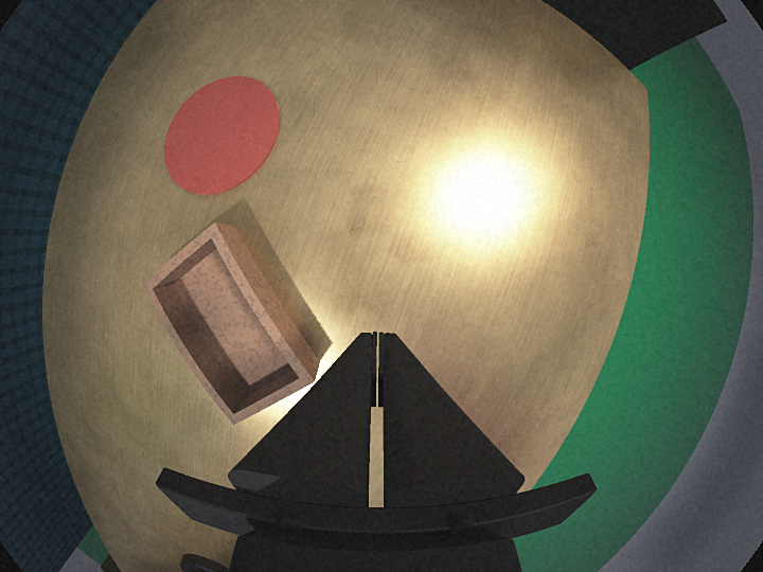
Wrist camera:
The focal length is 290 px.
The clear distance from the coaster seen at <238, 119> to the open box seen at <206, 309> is 2.6 cm.
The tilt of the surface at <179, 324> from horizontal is 89 degrees.
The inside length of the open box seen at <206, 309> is 9.8 cm.
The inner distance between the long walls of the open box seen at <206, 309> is 5.7 cm.
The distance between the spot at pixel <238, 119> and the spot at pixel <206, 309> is 13.7 cm.
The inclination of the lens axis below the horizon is 81 degrees.
